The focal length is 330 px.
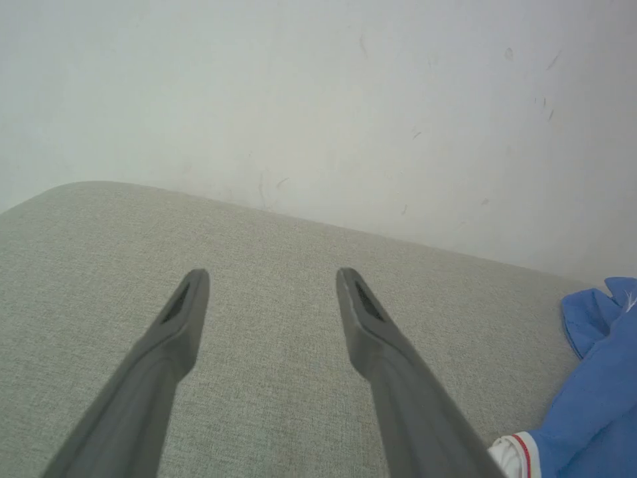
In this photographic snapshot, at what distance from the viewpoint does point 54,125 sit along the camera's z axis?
547 mm

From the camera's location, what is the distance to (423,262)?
0.422 m

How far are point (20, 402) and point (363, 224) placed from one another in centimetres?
53.5

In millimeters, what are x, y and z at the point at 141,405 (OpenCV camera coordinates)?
(-34, 32, 61)

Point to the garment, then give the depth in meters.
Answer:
(626, 371), 0.282 meters

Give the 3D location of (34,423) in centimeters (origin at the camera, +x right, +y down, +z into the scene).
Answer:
(-16.7, 11.0, 17.4)

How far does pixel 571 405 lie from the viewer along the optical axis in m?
0.247

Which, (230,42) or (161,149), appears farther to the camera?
(161,149)

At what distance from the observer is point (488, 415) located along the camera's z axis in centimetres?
24.5

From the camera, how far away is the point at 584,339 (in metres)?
0.326

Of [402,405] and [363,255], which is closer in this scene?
[402,405]

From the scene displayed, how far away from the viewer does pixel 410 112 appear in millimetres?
518

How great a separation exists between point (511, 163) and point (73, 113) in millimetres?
753

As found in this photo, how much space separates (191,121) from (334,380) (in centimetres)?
48.2

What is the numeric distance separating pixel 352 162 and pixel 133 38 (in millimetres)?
401

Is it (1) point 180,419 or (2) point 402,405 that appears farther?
(1) point 180,419

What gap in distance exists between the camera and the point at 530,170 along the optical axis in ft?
1.830

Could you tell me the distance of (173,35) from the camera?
1.538 feet
